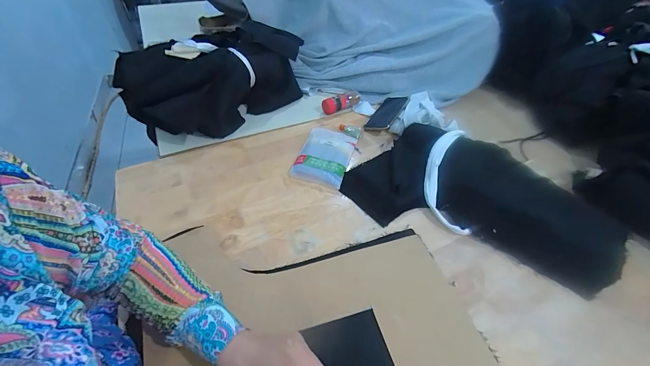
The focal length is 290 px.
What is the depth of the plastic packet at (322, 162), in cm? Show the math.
Opposite edges: (332, 130), (313, 183)
Physical size across the line of sight ≈ 12.7 cm
Apparent size = sqrt((332 - 313)^2 + (183 - 130)^2) = 56 px
Distance from the camera = focal length * physical size / apparent size = 290 * 12.7 / 56 = 65.8 cm
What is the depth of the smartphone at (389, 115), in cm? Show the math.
Opposite edges: (364, 129), (408, 97)
Physical size across the line of sight ≈ 14.6 cm
Apparent size = sqrt((408 - 364)^2 + (129 - 97)^2) = 54 px
Distance from the camera = focal length * physical size / apparent size = 290 * 14.6 / 54 = 78.4 cm
